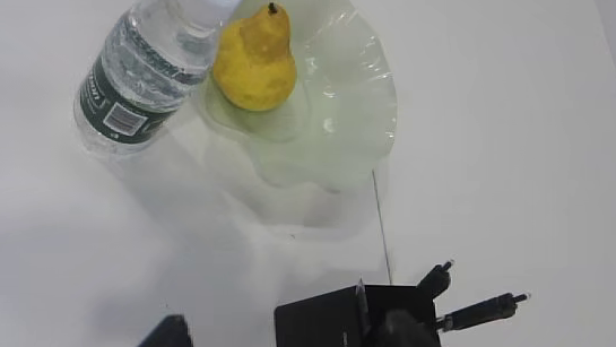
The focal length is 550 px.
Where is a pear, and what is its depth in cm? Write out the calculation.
Pixel: (254, 68)
Opposite edges: (247, 18), (259, 110)
Apparent size = sqrt((259 - 247)**2 + (110 - 18)**2) = 93 px
Real size ~ 7.2 cm
Depth = focal length * real size / apparent size = 550 * 7.2 / 93 = 42.6 cm
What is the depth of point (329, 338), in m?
0.385
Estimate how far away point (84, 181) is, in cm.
39.6
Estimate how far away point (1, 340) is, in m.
0.339
